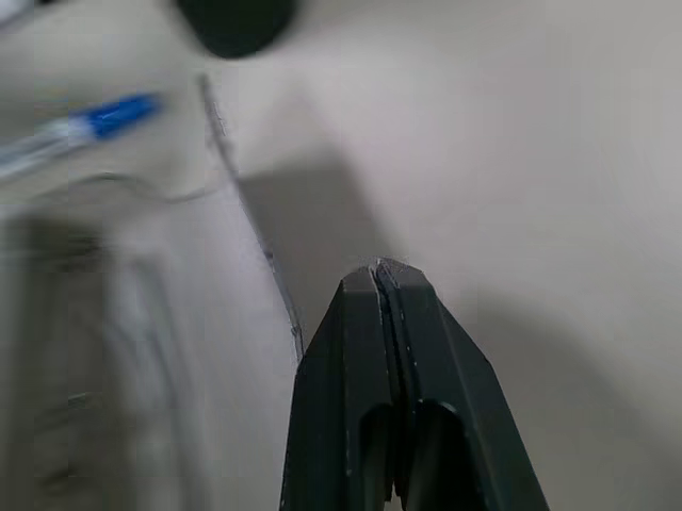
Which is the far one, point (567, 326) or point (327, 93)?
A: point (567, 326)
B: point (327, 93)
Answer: B
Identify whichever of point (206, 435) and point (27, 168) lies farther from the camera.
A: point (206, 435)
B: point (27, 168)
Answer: B
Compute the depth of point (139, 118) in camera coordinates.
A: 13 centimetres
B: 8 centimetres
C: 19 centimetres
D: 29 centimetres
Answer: C
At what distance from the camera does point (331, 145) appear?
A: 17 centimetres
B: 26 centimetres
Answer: A
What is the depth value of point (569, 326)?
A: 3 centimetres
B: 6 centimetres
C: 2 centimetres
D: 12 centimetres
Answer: D
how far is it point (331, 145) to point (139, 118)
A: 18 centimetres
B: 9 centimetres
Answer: B
